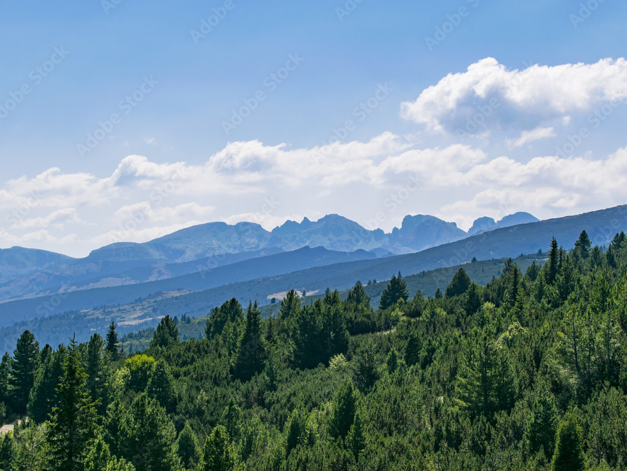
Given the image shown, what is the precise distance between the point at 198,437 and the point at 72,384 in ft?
102

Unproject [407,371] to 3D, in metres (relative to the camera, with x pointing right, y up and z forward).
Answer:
(13.15, -19.13, 66.06)

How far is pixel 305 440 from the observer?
4681 centimetres

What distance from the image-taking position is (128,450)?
42.8 meters

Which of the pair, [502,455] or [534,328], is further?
[534,328]

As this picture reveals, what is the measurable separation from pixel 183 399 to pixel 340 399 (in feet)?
117

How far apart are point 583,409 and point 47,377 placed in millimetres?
72146

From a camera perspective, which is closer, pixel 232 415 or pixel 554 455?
pixel 554 455

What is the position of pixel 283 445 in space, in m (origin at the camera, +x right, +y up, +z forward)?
(-3.02, -21.16, 47.20)

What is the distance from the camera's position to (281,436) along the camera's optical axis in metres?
51.6

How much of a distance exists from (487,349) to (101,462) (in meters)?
35.2

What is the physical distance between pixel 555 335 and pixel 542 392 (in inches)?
605

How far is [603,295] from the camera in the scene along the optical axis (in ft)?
217

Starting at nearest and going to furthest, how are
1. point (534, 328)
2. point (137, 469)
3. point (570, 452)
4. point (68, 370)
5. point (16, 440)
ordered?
1. point (570, 452)
2. point (68, 370)
3. point (137, 469)
4. point (16, 440)
5. point (534, 328)

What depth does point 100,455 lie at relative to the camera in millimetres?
35118

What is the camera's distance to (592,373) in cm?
4412

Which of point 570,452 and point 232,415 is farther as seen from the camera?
point 232,415

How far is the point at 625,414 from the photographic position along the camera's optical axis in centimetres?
3629

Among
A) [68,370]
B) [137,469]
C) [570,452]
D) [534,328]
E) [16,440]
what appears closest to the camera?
[570,452]

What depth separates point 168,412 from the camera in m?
71.0

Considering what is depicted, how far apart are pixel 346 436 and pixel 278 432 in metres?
14.5

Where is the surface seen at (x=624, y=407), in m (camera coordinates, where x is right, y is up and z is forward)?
(24.73, -13.64, 37.78)

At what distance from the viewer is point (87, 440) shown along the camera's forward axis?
36.0 meters
